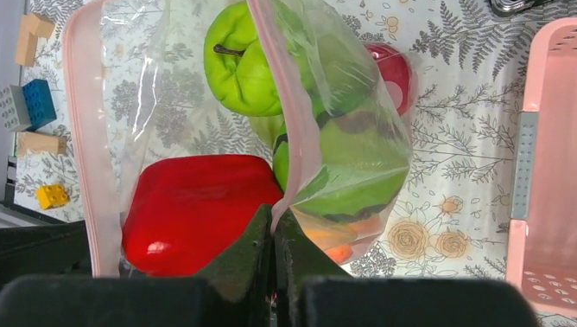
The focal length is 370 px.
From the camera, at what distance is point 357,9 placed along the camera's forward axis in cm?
39.7

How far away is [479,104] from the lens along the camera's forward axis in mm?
361

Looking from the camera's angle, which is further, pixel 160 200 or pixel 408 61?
pixel 408 61

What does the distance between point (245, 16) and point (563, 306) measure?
29.7 centimetres

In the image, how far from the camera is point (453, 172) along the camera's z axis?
372mm

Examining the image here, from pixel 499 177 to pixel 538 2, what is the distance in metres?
0.15

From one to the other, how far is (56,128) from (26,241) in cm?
45.2

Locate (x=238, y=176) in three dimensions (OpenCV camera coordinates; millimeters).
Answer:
(-29, 7, 216)

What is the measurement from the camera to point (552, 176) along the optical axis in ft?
1.11

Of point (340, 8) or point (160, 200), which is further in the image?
point (340, 8)

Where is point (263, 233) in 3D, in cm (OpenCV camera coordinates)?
(-0.7, 2.0, 10.8)

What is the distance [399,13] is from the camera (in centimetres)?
38.3

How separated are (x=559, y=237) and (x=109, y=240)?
14.51 inches

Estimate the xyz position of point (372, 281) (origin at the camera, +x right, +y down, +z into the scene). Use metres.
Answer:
(0.007, 0.010, 0.033)

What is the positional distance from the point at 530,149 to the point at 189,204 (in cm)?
24.3

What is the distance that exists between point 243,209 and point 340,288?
0.555 feet

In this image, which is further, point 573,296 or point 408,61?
point 408,61

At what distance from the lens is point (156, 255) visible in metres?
0.18

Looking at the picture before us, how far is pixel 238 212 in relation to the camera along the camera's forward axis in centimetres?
19.9

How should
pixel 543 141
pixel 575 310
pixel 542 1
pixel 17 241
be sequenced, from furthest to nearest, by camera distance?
pixel 543 141 → pixel 542 1 → pixel 575 310 → pixel 17 241

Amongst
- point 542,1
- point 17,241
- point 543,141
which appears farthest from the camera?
point 543,141

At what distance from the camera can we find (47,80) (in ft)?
1.85

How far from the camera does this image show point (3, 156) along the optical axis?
66.0 cm
